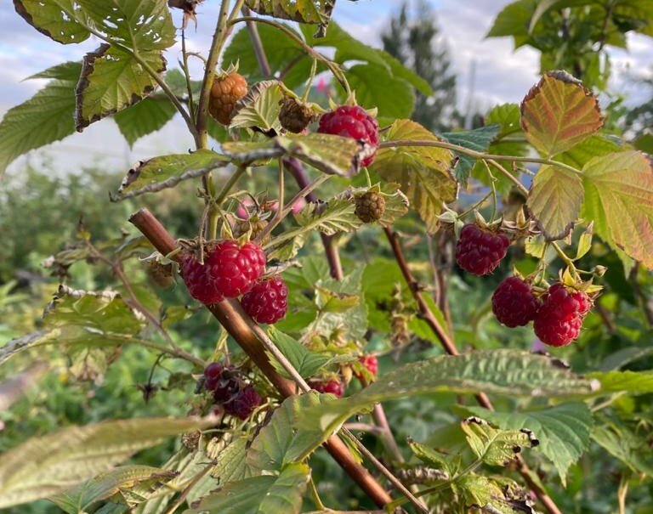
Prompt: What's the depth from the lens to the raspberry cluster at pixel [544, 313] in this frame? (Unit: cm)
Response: I'd say 45.4cm.

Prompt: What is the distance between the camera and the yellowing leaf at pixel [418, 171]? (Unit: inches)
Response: Estimated at 17.7in.

